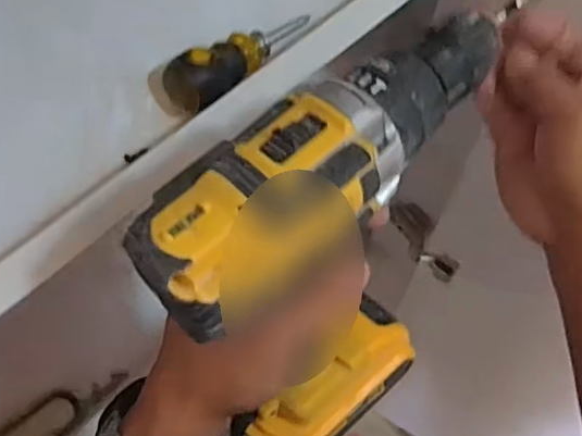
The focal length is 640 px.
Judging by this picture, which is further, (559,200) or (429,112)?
(559,200)

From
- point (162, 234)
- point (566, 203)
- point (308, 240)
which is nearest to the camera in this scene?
point (162, 234)

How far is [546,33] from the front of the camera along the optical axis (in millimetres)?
382

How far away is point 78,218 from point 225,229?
0.108m

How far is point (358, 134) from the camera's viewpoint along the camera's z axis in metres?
0.256

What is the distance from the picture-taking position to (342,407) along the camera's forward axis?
367 millimetres

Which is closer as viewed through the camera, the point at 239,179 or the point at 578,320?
the point at 239,179

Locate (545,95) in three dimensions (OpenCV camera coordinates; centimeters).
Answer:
(13.5, -6.5, 34.7)

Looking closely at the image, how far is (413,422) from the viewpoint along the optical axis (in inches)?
54.95

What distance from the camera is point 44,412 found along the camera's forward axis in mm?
521

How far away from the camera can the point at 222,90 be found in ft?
1.174

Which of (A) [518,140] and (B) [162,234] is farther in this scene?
(A) [518,140]

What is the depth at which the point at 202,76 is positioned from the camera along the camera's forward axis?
0.358 meters

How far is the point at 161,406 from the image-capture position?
0.972 ft

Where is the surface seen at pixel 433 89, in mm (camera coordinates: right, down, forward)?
(60, -54, 276)

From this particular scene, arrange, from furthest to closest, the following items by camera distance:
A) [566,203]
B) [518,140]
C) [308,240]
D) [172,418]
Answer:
[518,140] → [566,203] → [172,418] → [308,240]

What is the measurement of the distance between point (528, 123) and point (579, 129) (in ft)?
0.135

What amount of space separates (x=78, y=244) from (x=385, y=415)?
4.007 ft

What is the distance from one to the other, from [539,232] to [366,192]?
152mm

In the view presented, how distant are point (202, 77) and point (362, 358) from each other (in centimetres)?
18.3

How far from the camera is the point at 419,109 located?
273mm

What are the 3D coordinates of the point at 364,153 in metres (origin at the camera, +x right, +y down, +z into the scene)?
(0.029, -0.025, 0.255)

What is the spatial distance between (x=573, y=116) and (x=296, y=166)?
0.558 ft
